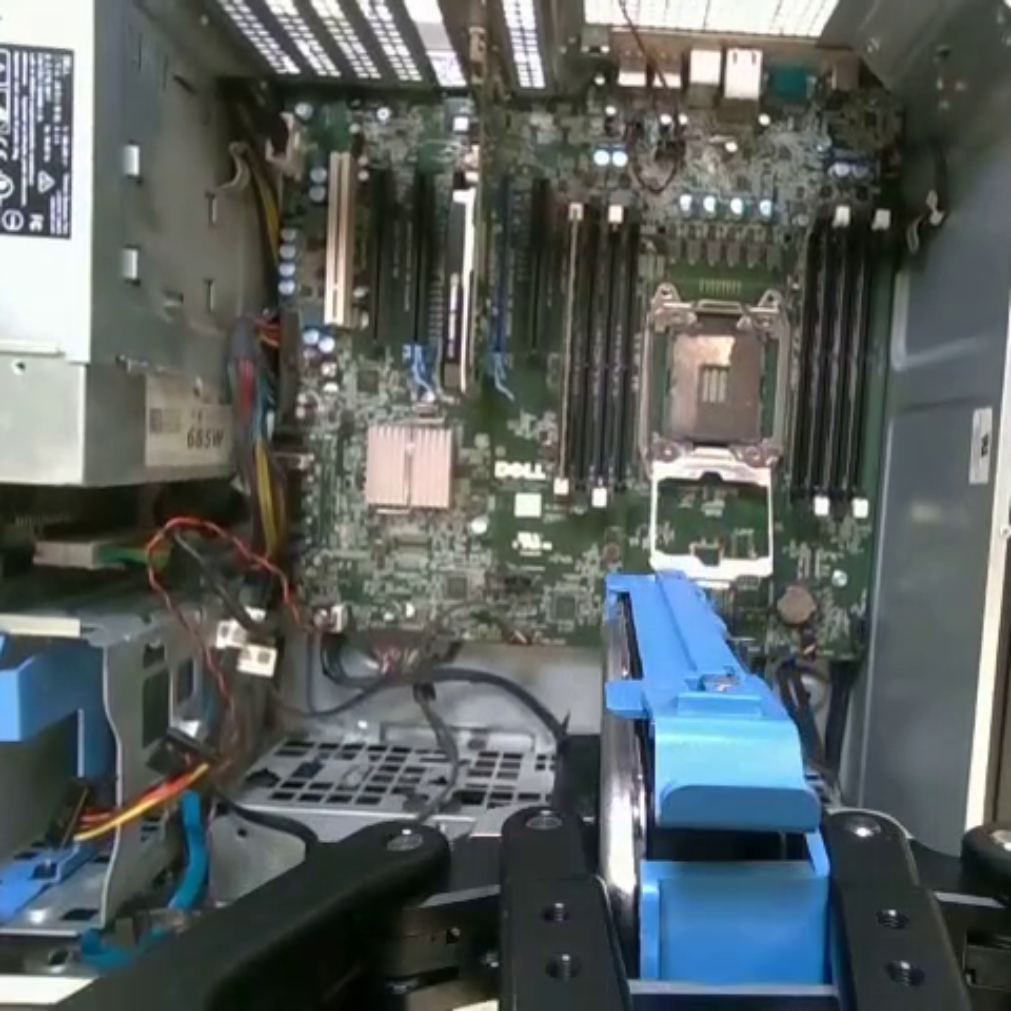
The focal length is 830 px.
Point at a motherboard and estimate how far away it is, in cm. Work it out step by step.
Position in the image: (584, 327)
Edge pixels: (283, 346), (883, 370)
Apparent size = sqrt((883 - 283)**2 + (370 - 346)**2) = 600 px
True size ~ 31.5 cm
Distance = focal length * true size / apparent size = 830 * 31.5 / 600 = 43.6 cm
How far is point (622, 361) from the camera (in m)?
0.435
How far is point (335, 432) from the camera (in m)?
0.437
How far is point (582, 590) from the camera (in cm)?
44.7
